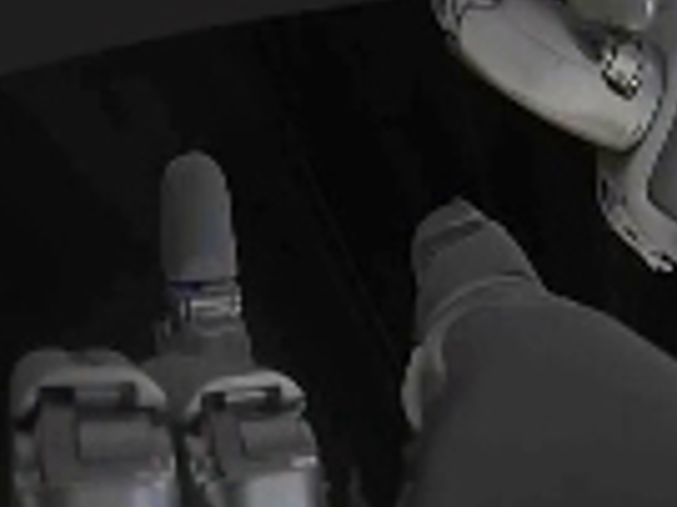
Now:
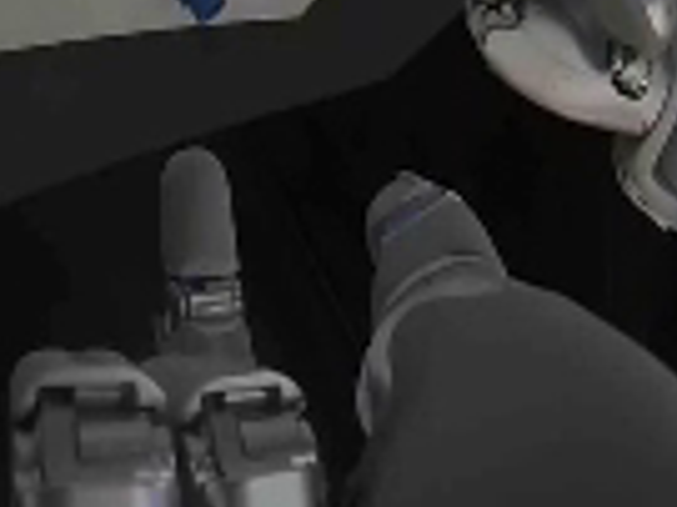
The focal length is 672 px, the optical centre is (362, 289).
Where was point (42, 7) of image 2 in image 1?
out of view
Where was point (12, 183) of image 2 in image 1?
[12, 50]
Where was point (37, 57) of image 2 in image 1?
out of view
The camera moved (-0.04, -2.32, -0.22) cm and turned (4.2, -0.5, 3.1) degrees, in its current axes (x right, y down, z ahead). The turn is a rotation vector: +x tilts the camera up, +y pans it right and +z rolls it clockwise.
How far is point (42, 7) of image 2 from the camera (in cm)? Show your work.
In image 1: out of view, so can't triangulate
Depth ≈ 23.7 cm
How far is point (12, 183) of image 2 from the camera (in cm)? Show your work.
In image 1: (12, 50)
Lens distortion: too large to triangulate
Depth ≈ 35.3 cm
